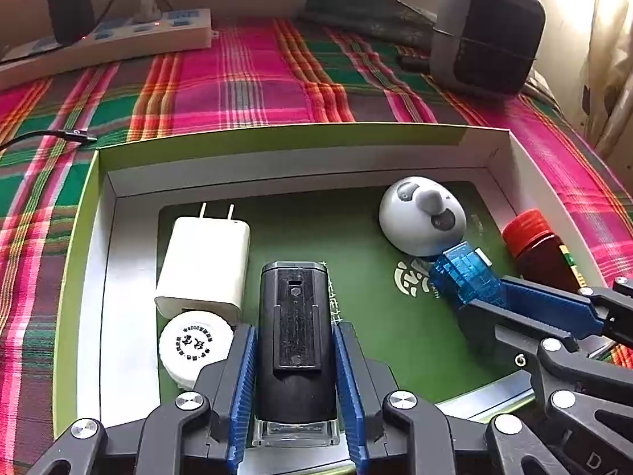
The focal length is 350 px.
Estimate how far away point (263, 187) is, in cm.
18.1
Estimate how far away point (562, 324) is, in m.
0.116
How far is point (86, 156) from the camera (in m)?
0.192
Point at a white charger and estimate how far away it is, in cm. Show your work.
Pixel: (204, 269)
Opposite edges: (165, 257), (246, 266)
Size in the image = √((246 − 165)² + (266 − 257)²) = 81 px
Physical size ≈ 3.2 cm
Depth = focal length × physical size ÷ size in the image = 350 × 3.2 ÷ 81 = 13.8 cm
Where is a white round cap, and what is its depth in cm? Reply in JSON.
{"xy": [194, 340], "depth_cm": 11.2}
